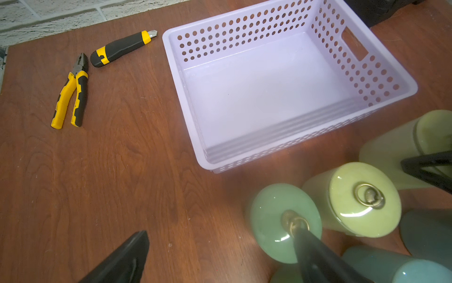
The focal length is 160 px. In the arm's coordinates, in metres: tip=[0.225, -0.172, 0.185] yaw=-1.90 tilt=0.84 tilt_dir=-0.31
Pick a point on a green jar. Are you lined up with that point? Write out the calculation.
Green jar: at (396, 143)
Where the gripper would land if it went straight down: (225, 219)
Gap right in the picture ~ 0.235 m
Gap up in the picture ~ 0.092 m
Picture right, in the arm's axes = (cos(yaw), sin(yaw)) = (cos(-1.90), sin(-1.90)) = (-0.323, -0.946)
Picture up, in the arm's axes = (-sin(yaw), cos(yaw)) = (0.946, -0.323)
Move = gap right * picture right + gap up * picture up = 0.235 * (-0.323, -0.946) + 0.092 * (0.946, -0.323) = (0.011, -0.252) m
New position = tip + move = (0.225, -0.172) + (0.011, -0.252) = (0.236, -0.424) m
Distance to move = sqrt(0.011**2 + (-0.252)**2) = 0.252 m
Lined up (within 0.02 m)? 0.252 >= 0.02, so no
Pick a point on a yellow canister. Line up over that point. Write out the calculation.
Yellow canister: at (353, 193)
Where the gripper would land if it went straight down: (225, 219)
Gap right in the picture ~ 0.147 m
Gap up in the picture ~ 0.028 m
Picture right, in the arm's axes = (cos(yaw), sin(yaw)) = (cos(-1.90), sin(-1.90)) = (-0.323, -0.946)
Picture up, in the arm's axes = (-sin(yaw), cos(yaw)) = (0.946, -0.323)
Move = gap right * picture right + gap up * picture up = 0.147 * (-0.323, -0.946) + 0.028 * (0.946, -0.323) = (-0.021, -0.148) m
New position = tip + move = (0.225, -0.172) + (-0.021, -0.148) = (0.204, -0.320) m
Distance to move = sqrt((-0.021)**2 + (-0.148)**2) = 0.149 m
Lined up before moving (within 0.02 m)? 0.149 >= 0.02, so no
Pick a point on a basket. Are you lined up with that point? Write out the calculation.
Basket: at (283, 70)
Where the gripper would land if it went straight down: (225, 219)
Gap right in the picture ~ 0.131 m
Gap up in the picture ~ 0.281 m
Picture right, in the arm's axes = (cos(yaw), sin(yaw)) = (cos(-1.90), sin(-1.90)) = (-0.323, -0.946)
Picture up, in the arm's axes = (-sin(yaw), cos(yaw)) = (0.946, -0.323)
Move = gap right * picture right + gap up * picture up = 0.131 * (-0.323, -0.946) + 0.281 * (0.946, -0.323) = (0.224, -0.215) m
New position = tip + move = (0.225, -0.172) + (0.224, -0.215) = (0.449, -0.387) m
Distance to move = sqrt(0.224**2 + (-0.215)**2) = 0.310 m
Lined up (within 0.02 m)? 0.310 >= 0.02, so no
